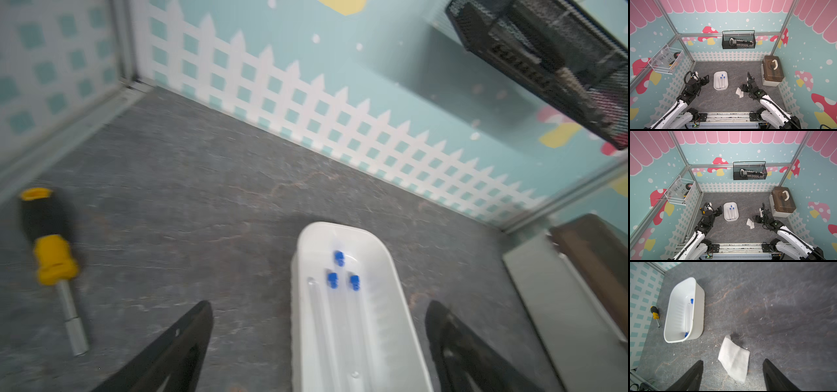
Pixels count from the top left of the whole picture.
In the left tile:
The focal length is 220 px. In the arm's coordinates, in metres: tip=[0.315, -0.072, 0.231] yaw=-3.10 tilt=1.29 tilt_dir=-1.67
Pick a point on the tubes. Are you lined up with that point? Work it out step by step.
Tubes: at (339, 322)
Spot straight below the gripper: (230, 380)
Gap right in the picture ≈ 0.137 m
Gap up in the picture ≈ 0.066 m
Picture right, in the arm's axes = (cos(yaw), sin(yaw)) = (cos(-3.10), sin(-3.10)) = (-0.999, -0.042)
Picture up, in the arm's axes = (-sin(yaw), cos(yaw)) = (0.042, -0.999)
Move = gap right × picture right + gap up × picture up = 0.137 × (-0.999, -0.042) + 0.066 × (0.042, -0.999) = (-0.134, -0.072) m
Goal = tip + move = (0.315, -0.072) + (-0.134, -0.072) = (0.181, -0.144) m
Length of the move = √((-0.134)² + (-0.072)²) = 0.152 m
Lined up (within 0.02 m)? 0.152 ≥ 0.02, so no
